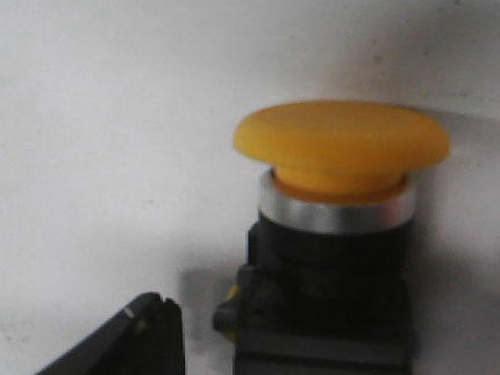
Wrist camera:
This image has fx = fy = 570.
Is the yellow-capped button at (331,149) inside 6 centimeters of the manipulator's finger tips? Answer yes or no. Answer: Yes.
